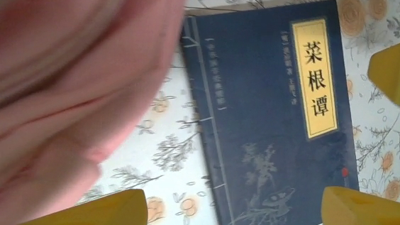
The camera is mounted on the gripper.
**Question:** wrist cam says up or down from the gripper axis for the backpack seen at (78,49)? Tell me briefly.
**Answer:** Up, in the camera frame.

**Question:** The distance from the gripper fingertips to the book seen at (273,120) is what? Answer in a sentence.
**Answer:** The gap is 122 millimeters.

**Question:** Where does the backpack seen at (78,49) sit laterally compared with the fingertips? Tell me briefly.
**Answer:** Roughly 66 millimeters left for the backpack seen at (78,49).

